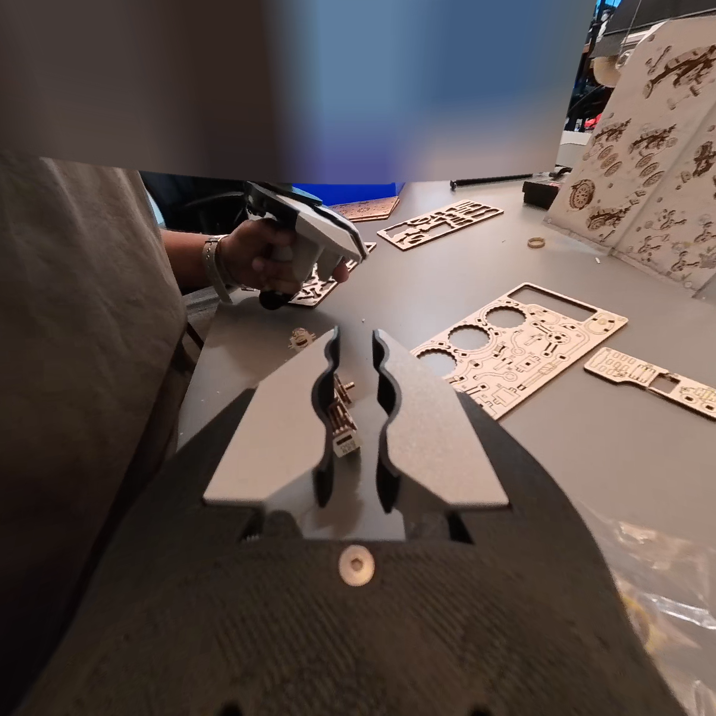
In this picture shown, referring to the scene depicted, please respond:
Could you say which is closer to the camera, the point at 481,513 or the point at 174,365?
the point at 481,513

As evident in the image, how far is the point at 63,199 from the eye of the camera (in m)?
0.174

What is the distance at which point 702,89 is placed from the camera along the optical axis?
0.230 metres

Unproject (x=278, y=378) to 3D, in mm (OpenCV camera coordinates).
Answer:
(-26, 7, 100)

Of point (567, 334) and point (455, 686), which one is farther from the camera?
point (567, 334)

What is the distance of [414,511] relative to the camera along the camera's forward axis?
0.071m

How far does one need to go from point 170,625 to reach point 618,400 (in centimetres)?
24.1

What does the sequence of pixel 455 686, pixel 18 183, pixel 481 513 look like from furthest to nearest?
1. pixel 18 183
2. pixel 481 513
3. pixel 455 686

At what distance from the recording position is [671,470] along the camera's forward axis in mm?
156

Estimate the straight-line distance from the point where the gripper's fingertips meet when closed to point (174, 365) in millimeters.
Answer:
223

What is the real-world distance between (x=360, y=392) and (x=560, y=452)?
136 millimetres

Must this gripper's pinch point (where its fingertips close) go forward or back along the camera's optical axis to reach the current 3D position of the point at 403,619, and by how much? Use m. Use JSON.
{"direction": "back", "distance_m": 0.109}

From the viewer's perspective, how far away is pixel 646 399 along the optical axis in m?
0.187

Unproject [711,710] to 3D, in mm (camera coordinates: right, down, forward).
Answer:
(120, 119, 101)

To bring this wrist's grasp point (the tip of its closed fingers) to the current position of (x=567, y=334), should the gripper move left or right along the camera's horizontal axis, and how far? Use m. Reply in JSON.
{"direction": "right", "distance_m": 0.164}

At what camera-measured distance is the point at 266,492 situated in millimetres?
65

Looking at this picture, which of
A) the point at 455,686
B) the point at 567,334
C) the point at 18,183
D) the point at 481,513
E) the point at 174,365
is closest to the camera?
the point at 455,686

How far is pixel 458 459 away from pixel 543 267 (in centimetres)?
31.8

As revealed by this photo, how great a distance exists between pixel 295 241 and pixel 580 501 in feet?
0.892

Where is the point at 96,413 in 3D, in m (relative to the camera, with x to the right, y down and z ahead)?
(-0.155, 0.033, 0.178)

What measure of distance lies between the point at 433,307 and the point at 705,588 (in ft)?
0.788

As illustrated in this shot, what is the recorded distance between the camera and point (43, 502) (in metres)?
0.152

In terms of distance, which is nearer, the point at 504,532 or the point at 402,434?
the point at 504,532

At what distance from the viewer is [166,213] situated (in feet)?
3.751

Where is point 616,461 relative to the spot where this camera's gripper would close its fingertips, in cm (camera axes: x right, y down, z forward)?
(14.2, 7.1, 1.2)

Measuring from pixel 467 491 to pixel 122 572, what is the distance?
0.218 feet

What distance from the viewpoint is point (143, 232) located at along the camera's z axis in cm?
24.4
